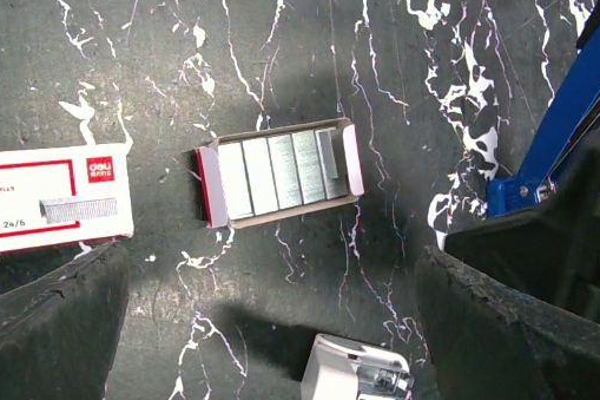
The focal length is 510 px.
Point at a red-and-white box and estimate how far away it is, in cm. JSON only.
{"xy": [21, 200], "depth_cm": 18.9}
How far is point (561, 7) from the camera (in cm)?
32.6
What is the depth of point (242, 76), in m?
0.239
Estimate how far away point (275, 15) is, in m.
0.245
